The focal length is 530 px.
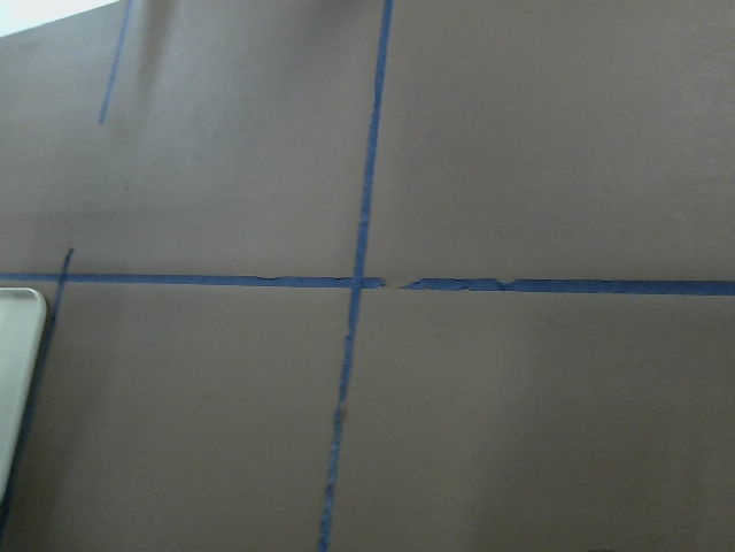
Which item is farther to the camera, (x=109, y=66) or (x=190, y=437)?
(x=109, y=66)

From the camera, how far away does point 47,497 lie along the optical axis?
22.35 inches

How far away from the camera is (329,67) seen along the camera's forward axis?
21.60 inches

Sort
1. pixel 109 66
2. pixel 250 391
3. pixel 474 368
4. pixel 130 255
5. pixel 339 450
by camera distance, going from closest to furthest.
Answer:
pixel 474 368 → pixel 339 450 → pixel 250 391 → pixel 130 255 → pixel 109 66

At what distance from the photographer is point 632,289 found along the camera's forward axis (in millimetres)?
381

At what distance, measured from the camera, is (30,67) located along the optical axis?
798 millimetres

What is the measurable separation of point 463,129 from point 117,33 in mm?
535

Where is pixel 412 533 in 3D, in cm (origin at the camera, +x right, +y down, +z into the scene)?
(3.3, 19.7, 40.4)

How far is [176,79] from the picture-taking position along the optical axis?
646 millimetres

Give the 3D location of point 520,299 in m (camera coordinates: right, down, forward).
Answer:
(0.118, 0.020, 0.412)

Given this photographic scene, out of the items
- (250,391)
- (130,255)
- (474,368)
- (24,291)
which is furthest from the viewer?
(24,291)

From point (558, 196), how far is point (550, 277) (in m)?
0.066

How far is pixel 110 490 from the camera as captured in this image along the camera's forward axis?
534mm

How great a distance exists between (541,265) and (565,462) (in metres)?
0.145

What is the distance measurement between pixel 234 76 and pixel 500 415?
46.3cm

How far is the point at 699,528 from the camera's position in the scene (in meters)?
0.332

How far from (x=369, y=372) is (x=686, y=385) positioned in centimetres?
23.2

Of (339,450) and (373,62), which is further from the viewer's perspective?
(373,62)

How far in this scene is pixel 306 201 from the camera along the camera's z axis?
20.47 inches

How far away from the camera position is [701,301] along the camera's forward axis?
0.361 metres

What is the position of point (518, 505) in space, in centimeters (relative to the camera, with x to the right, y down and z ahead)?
(10.7, 16.5, 37.8)

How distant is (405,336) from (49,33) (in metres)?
0.748
